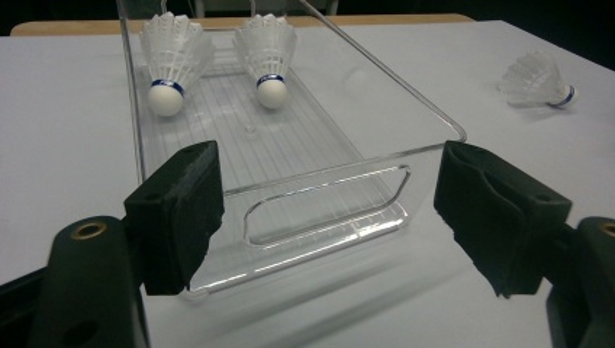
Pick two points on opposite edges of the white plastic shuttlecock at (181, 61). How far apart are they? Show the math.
Physical span: about 5.2 cm
Edges: (148, 66), (210, 58)
Span in pixels = sqrt((210 - 148)^2 + (66 - 58)^2) = 63 px
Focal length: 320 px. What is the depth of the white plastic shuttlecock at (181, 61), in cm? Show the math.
Distance = focal length * physical span / span in pixels = 320 * 5.2 / 63 = 26.4 cm
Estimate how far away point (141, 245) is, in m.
0.072
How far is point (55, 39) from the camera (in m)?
0.333
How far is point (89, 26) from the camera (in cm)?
40.4
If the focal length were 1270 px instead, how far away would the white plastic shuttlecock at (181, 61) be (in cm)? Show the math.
Distance = focal length * physical span / span in pixels = 1270 * 5.2 / 63 = 104.8 cm
